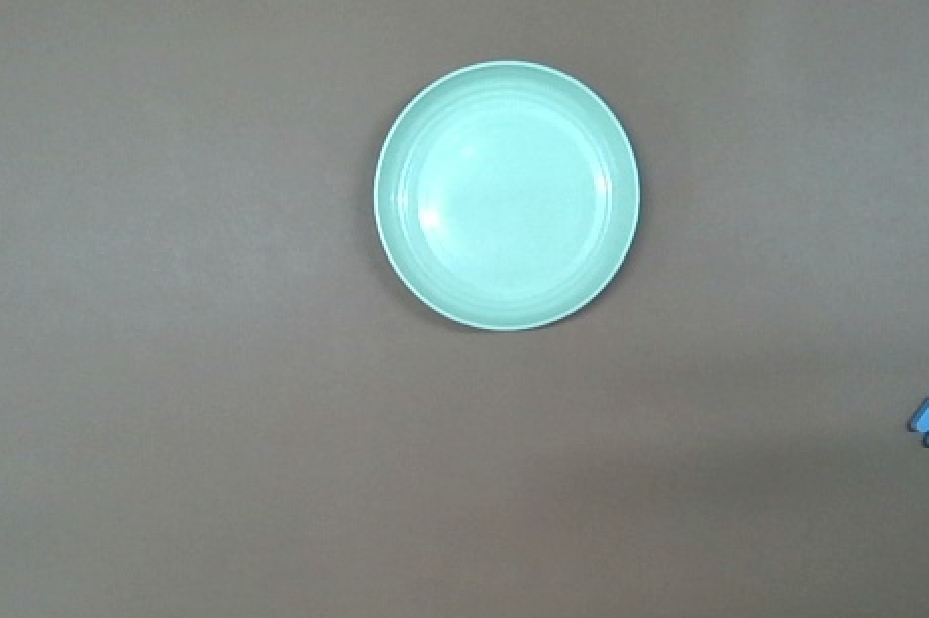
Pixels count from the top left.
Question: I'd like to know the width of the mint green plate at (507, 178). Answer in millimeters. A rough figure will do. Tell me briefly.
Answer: Probably around 199 mm.

